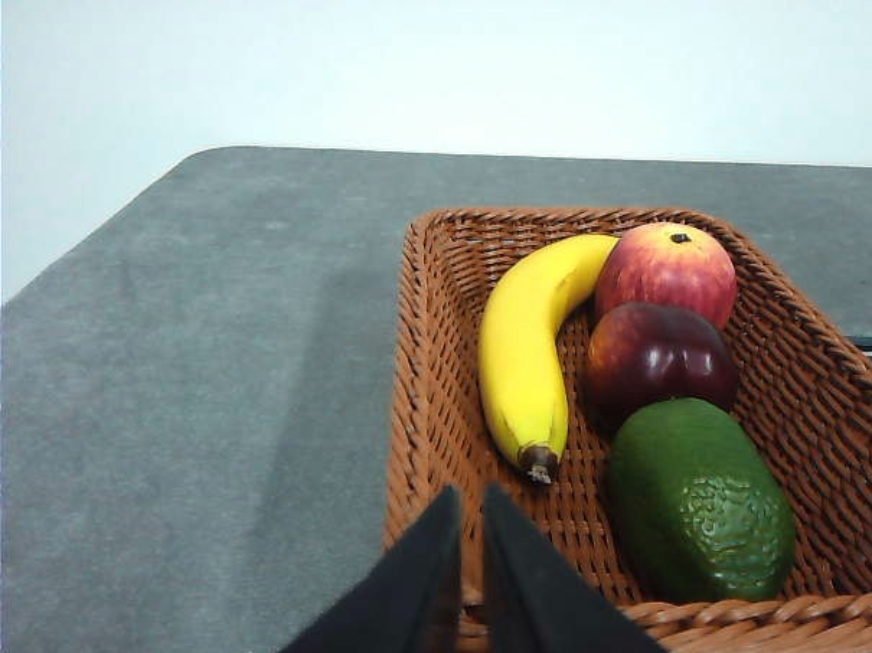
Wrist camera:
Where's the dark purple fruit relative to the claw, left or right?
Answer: right
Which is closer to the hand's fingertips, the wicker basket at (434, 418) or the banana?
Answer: the wicker basket
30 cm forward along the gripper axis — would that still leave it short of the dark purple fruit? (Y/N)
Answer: N
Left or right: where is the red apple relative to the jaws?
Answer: right
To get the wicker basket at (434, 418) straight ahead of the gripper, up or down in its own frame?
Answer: down
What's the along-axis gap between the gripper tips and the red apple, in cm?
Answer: around 20.5 cm
